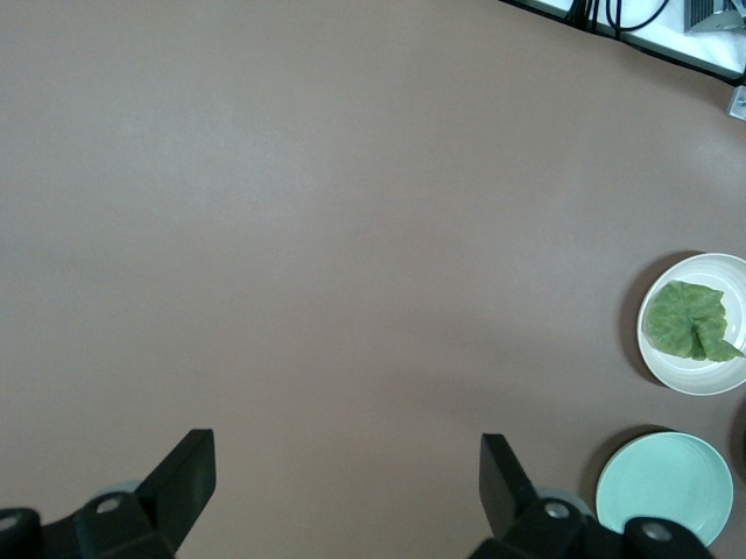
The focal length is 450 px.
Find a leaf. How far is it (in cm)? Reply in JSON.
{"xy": [684, 317], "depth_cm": 62.2}
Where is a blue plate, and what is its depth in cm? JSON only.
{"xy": [671, 476], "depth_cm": 65.1}
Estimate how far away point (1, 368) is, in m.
0.601
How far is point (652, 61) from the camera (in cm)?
60.1
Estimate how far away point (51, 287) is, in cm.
59.4
